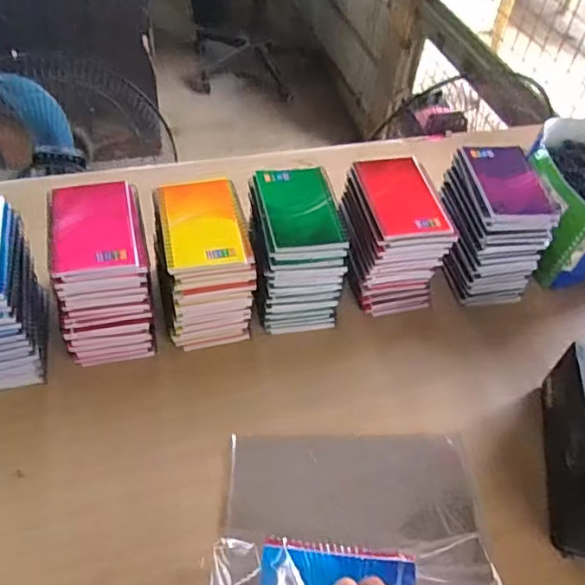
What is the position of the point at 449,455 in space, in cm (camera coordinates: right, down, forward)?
(16.9, 17.6, 62.6)

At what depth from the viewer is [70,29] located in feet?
6.850

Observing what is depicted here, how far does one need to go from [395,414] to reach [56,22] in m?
2.019

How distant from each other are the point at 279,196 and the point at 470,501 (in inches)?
15.25

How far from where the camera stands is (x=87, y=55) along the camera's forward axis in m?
2.148

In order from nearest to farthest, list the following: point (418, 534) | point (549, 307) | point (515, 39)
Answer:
point (418, 534), point (549, 307), point (515, 39)

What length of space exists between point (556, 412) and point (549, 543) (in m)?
0.140

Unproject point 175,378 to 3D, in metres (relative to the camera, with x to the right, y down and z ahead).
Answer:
(-0.135, 0.099, 0.668)

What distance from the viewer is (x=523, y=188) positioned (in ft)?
2.352

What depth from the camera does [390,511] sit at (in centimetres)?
57.6

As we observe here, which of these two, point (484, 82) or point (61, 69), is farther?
point (61, 69)

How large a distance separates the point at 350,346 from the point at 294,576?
296 mm

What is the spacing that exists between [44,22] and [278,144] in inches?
42.46

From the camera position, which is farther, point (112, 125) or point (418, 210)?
point (112, 125)

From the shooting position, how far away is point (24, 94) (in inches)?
39.92

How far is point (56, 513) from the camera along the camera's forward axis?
55.7cm

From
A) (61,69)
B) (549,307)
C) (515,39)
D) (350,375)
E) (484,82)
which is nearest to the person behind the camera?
(350,375)

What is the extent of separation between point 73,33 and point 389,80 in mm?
1268

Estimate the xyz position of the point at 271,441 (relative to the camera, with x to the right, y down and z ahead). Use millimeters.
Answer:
(-23, 160, 623)

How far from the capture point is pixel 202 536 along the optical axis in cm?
55.5

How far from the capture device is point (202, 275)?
62.0cm

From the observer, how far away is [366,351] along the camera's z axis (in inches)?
28.09

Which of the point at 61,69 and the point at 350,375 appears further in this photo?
the point at 61,69
